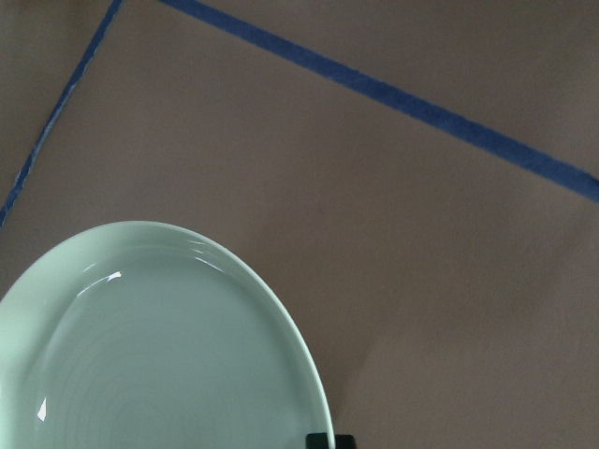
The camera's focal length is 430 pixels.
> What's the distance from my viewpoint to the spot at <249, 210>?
236 mm
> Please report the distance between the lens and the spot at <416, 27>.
215 mm
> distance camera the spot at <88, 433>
212 mm
